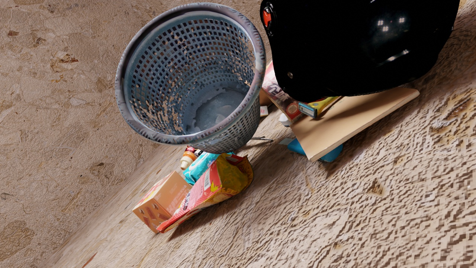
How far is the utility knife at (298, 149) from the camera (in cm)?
52.4
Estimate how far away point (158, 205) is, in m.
0.717
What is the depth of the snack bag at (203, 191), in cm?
63.8
